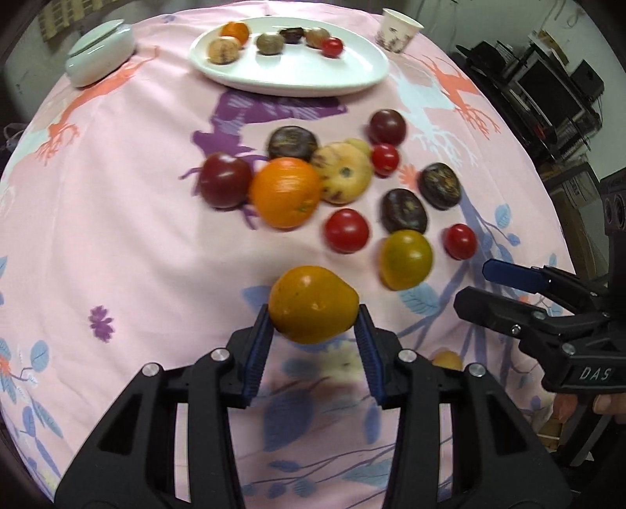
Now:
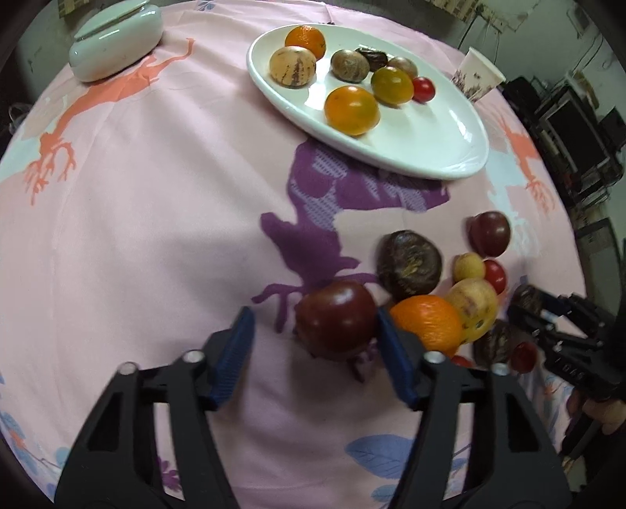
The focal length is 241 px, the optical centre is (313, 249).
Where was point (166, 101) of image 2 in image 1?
[140, 87]
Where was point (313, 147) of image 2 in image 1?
[230, 93]
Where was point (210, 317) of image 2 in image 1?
[153, 192]
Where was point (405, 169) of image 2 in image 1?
[285, 88]
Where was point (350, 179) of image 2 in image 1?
[255, 107]
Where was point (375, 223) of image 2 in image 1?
[269, 127]
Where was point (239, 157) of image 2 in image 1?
[182, 107]
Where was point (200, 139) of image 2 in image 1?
[160, 103]
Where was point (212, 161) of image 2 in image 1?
[166, 113]
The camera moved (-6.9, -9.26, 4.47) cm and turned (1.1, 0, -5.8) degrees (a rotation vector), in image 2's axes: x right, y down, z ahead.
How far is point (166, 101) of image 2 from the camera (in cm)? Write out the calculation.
In image 1: (140, 87)
Lens distortion: too large to triangulate
Depth by eye ~ 15.0 cm
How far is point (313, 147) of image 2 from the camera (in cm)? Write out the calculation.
In image 1: (230, 93)
Lens distortion: too large to triangulate
Depth by eye ~ 15.9 cm
